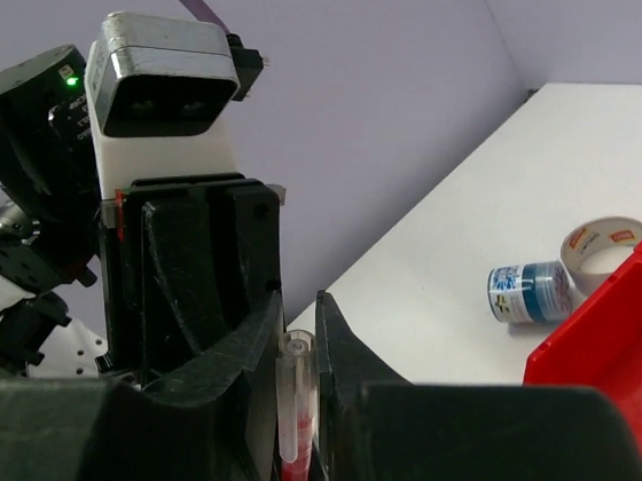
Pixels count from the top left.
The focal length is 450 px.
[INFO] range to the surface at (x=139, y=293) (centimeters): 16.4
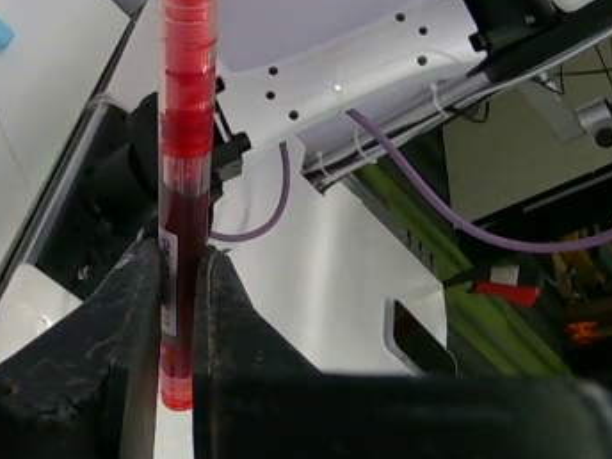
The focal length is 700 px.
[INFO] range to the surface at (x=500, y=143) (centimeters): 380.8
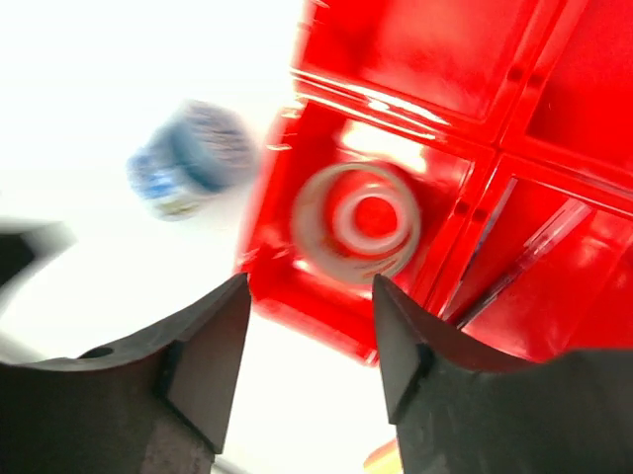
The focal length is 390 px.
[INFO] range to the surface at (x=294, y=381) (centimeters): 35.6
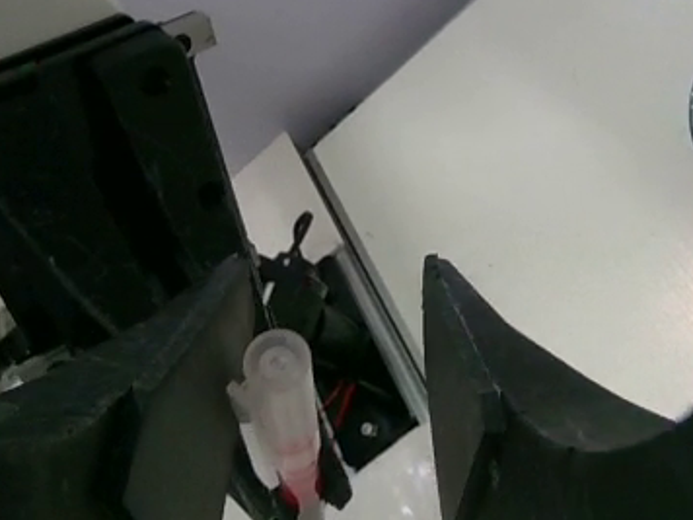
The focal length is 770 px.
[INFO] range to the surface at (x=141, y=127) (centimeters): 18.4
